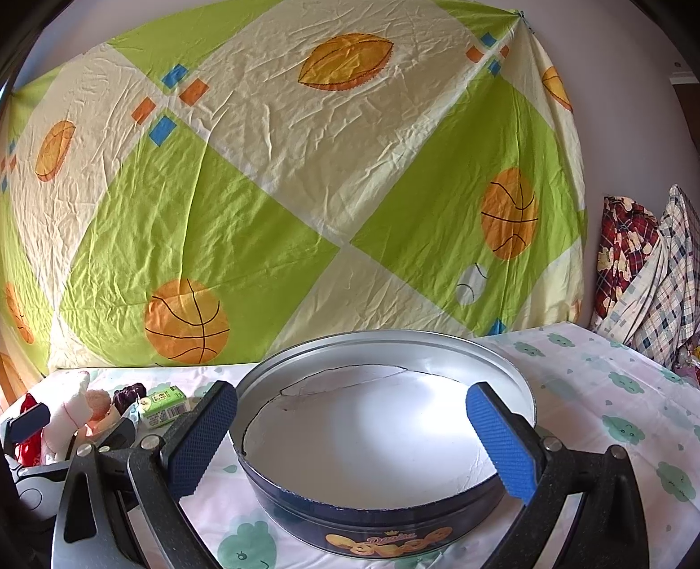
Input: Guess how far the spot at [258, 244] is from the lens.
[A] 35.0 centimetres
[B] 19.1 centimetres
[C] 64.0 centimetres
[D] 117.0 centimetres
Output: A
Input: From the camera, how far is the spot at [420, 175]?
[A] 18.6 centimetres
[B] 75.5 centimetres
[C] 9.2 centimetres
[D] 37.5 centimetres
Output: D
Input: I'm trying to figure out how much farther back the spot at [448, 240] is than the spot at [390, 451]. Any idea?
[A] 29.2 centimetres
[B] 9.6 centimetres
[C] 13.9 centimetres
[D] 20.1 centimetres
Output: D
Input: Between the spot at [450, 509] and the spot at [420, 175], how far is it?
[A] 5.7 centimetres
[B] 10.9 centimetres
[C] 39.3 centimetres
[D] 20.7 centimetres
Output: C
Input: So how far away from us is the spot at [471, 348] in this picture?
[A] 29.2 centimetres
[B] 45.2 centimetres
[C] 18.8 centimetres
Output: A
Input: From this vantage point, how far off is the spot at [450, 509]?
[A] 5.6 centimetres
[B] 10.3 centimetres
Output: B
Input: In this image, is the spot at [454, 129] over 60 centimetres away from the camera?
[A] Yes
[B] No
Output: B
